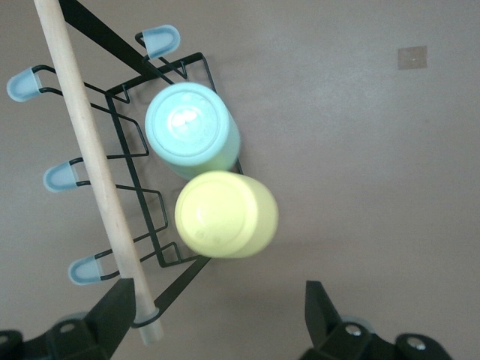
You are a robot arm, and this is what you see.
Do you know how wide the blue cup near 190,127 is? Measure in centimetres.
5.6 cm
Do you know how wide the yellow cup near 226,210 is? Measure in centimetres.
7.2 cm
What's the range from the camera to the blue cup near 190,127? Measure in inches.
7.4 in
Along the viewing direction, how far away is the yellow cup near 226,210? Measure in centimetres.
17.5 cm
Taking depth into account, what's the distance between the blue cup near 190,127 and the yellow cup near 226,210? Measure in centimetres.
5.9 cm
